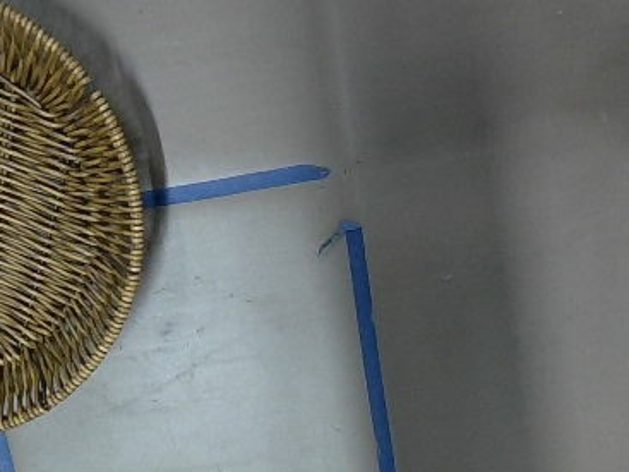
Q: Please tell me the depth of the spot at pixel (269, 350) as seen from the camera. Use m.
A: Around 0.487 metres.
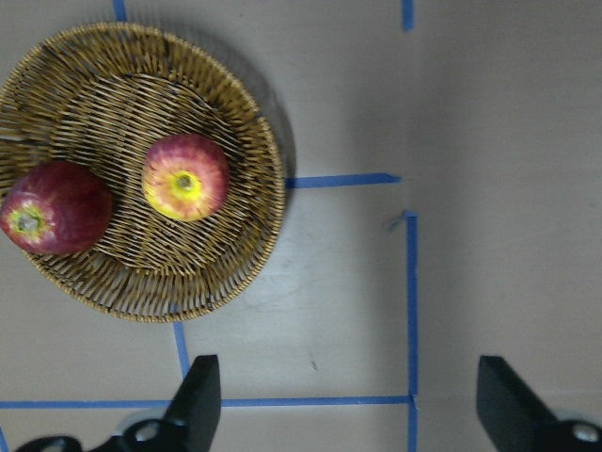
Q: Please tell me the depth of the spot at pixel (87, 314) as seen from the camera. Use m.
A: Around 0.459 metres.
